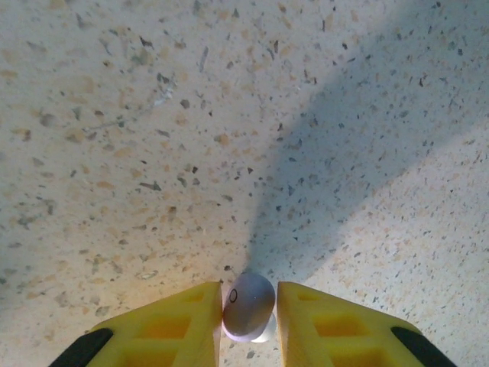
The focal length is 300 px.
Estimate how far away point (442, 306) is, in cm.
18.1
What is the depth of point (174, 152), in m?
0.077
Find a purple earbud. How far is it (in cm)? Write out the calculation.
Pixel: (246, 306)
Edge pixels: (248, 342), (250, 272)
Size in pixels = √((250 − 248)² + (342 − 272)²) = 70 px
Real size ≈ 2.1 cm
Depth = focal length × real size / size in pixels = 300 × 2.1 / 70 = 9.0 cm
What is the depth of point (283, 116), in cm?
8.8
